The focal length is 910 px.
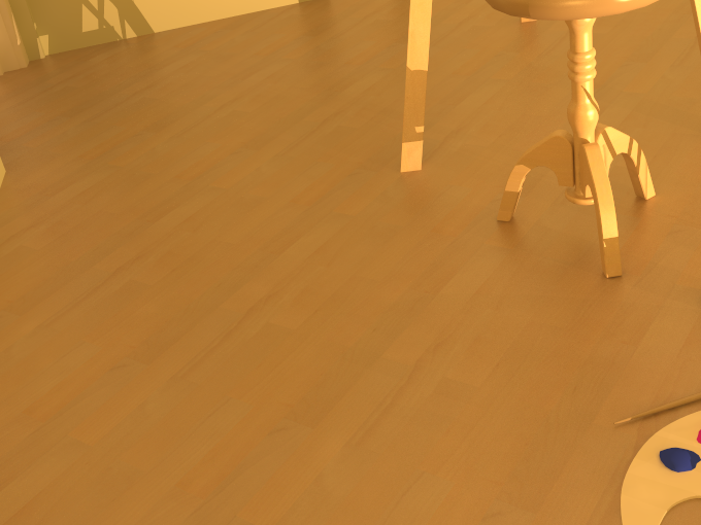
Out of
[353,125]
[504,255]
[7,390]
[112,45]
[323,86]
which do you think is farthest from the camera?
[112,45]

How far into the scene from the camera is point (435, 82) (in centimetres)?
266

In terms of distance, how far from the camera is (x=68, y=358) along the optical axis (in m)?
1.78

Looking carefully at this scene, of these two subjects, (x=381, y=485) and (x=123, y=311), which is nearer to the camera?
(x=381, y=485)

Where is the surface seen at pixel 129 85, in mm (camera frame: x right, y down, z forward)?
(-745, -595, 3040)

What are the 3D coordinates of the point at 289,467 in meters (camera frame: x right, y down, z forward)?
(-0.10, 0.32, 1.44)

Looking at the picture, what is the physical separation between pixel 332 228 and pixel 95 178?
2.58ft

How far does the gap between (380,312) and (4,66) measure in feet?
7.45

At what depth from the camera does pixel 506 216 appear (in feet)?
6.38

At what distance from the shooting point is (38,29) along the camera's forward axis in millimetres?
3424

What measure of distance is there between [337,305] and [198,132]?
3.39 ft

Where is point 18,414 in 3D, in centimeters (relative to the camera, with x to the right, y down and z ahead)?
(-60, 27, 166)

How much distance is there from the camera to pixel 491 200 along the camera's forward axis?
2039 millimetres

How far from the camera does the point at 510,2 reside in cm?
152

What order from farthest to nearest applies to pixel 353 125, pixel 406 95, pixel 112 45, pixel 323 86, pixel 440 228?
pixel 112 45 > pixel 323 86 > pixel 353 125 > pixel 406 95 > pixel 440 228

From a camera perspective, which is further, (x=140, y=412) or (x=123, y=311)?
(x=123, y=311)

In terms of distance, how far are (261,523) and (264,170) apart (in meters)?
1.16

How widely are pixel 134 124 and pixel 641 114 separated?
1461 mm

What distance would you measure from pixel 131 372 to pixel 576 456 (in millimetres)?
819

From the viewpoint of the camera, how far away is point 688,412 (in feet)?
4.64

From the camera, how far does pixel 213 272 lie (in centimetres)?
196

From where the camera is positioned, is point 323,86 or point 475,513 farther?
point 323,86

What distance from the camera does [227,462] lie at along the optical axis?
4.84 feet
